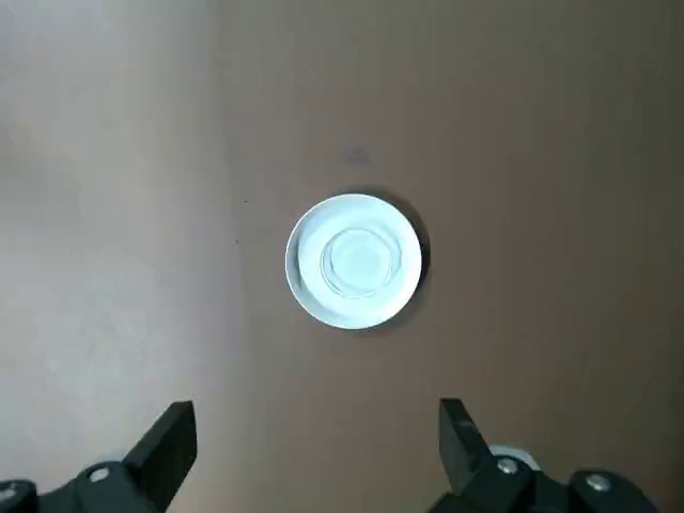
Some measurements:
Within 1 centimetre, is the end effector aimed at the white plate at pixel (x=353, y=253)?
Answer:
no
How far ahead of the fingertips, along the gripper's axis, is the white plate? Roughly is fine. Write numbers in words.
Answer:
forty-two centimetres
